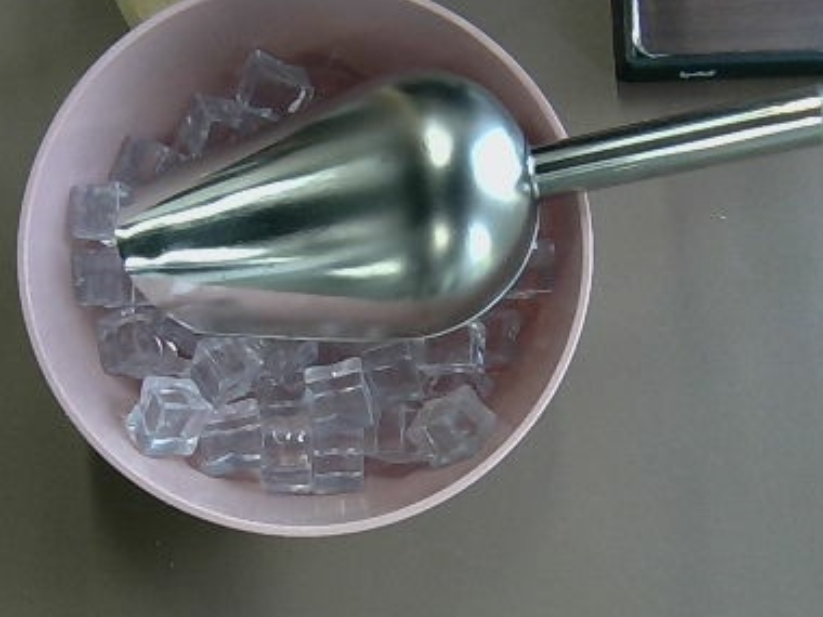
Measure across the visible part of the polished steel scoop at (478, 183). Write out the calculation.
Real size ≈ 7.4 cm
Opposite edges: (430, 74), (519, 274)
Apparent size = sqrt((519 - 430)^2 + (274 - 74)^2) = 219 px
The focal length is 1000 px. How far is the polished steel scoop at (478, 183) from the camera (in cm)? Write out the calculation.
Distance = focal length * real size / apparent size = 1000 * 7.4 / 219 = 33.8 cm
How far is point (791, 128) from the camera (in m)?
0.313
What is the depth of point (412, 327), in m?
0.358
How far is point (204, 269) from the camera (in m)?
0.353
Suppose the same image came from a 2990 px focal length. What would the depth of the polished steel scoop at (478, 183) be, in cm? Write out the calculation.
Distance = focal length * real size / apparent size = 2990 * 7.4 / 219 = 101.0 cm
